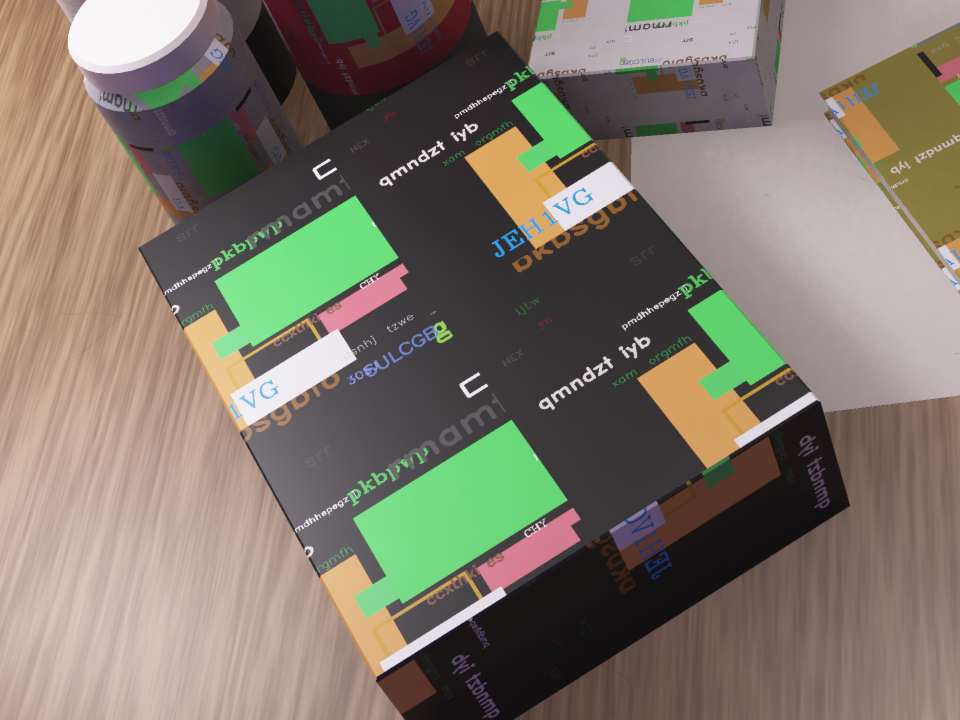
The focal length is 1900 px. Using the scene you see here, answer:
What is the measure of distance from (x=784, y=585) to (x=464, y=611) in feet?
0.36

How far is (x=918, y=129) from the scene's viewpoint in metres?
0.69

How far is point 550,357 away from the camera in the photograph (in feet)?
2.00

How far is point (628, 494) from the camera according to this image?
57.1 centimetres

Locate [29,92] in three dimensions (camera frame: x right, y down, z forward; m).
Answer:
(-0.208, -0.124, 0.877)

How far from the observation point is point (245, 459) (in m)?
0.71

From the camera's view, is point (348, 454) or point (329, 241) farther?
point (329, 241)

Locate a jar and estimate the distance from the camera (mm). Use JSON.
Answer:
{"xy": [181, 96], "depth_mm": 701}

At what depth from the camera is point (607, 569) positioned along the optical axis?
577 millimetres

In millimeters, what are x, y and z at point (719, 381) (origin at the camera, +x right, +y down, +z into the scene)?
(74, 7, 585)

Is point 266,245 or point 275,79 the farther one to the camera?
point 275,79

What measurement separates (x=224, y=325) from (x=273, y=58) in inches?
7.27

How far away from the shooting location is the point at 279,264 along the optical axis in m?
0.67

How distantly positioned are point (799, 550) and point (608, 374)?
0.281 ft

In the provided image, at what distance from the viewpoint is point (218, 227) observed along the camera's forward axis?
694mm

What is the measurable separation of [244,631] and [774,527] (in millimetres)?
189

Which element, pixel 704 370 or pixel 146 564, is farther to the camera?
pixel 146 564

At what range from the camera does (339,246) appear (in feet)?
2.20
